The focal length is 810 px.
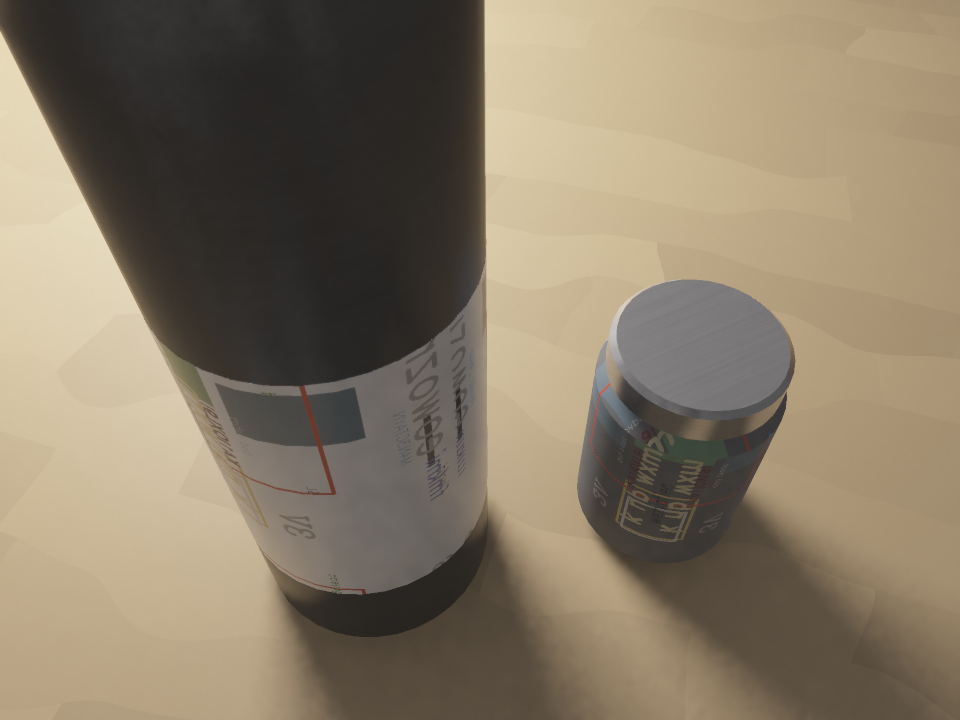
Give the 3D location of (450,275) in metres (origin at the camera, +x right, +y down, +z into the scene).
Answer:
(-0.007, -0.019, 0.178)

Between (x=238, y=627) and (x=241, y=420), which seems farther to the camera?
(x=238, y=627)

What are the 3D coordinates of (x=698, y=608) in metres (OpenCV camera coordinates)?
(0.082, 0.094, 0.305)

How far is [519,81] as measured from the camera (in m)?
0.525

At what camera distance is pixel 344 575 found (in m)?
0.257

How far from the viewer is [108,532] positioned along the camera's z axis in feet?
1.074

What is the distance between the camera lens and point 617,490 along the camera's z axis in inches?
11.25

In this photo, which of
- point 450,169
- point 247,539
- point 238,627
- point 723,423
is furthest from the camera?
point 247,539

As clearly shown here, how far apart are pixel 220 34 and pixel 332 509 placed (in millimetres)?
138

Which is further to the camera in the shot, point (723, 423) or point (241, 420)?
point (723, 423)

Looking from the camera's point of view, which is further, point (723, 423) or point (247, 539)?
point (247, 539)

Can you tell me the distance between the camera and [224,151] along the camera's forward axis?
130 mm

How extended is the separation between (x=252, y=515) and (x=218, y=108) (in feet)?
0.497

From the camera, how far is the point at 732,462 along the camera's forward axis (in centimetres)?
25.6

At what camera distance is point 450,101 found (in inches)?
5.79

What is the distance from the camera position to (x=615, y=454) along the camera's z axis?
0.895 feet

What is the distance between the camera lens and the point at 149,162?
0.438ft

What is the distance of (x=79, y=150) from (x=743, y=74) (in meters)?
0.481

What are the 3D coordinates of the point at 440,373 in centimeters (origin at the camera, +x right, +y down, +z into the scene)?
(-1.0, 0.3, 19.9)

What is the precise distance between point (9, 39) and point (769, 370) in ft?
0.688

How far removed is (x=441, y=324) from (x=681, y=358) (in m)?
0.097

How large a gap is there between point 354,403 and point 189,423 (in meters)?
0.201

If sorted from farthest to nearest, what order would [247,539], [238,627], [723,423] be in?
[247,539] > [238,627] > [723,423]
